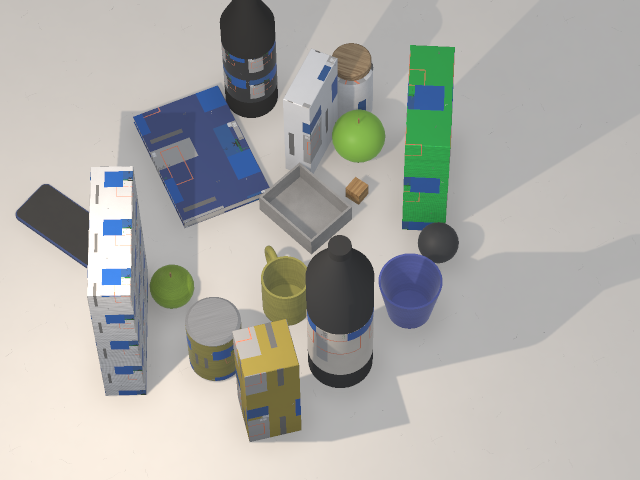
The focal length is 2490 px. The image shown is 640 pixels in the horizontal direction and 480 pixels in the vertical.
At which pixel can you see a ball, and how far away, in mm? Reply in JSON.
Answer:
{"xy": [438, 242], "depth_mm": 3407}

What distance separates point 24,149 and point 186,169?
0.238 metres

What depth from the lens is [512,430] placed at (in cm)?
332.3

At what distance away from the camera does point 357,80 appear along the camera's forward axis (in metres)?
3.473

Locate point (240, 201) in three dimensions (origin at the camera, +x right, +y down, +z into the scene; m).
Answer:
(-0.111, -0.054, 3.488)

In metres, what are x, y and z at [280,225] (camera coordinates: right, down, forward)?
(-0.055, -0.020, 3.478)

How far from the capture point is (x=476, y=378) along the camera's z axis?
336.3 cm

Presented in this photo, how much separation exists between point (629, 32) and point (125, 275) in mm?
935

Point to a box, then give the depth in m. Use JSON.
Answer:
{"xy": [311, 111], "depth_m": 3.381}

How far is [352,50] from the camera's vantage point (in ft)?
11.415

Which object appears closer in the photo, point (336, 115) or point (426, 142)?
point (426, 142)

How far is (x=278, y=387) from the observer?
3.200 meters

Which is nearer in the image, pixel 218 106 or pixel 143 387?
pixel 143 387

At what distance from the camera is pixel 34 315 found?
3417 mm

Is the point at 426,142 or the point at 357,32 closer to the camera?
the point at 426,142

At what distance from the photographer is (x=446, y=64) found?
10.989ft

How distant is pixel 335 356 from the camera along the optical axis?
3.277 metres

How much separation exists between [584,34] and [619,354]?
52.6 centimetres

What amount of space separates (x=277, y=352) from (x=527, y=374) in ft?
1.280
